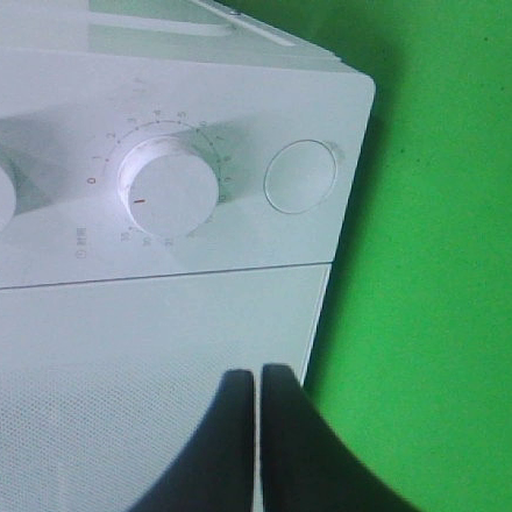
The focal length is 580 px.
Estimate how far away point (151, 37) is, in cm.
23.2
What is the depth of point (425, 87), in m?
0.245
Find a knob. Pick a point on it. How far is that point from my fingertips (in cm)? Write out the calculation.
Where the fingertips would meet: at (245, 409), depth ≈ 12.0 cm
Knob: at (168, 186), depth ≈ 21.5 cm
Ahead = object depth - fingertip depth = 21.5 - 12.0 = 9.5 cm
Right of the fingertips ≈ -2.9 cm
Down from the fingertips ≈ -5.8 cm
Straight-line distance = sqrt(ahead^2 + right^2 + down^2) = sqrt(9.5^2 + (-2.9)^2 + (-5.8)^2) = 11.5 cm
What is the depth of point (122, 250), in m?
0.241
